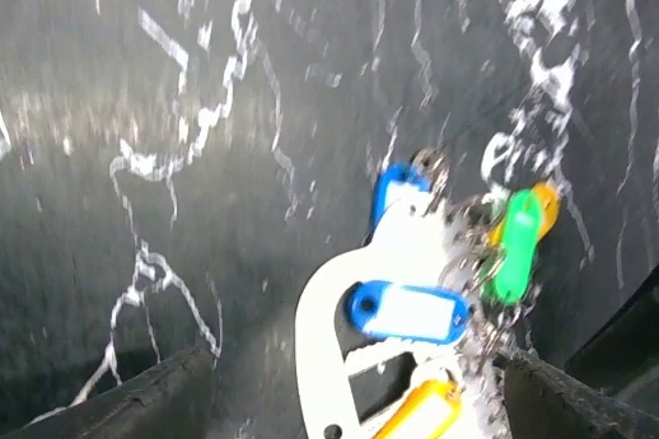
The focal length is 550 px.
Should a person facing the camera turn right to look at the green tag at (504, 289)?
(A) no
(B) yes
A
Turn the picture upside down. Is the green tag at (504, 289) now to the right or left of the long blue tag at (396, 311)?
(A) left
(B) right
A
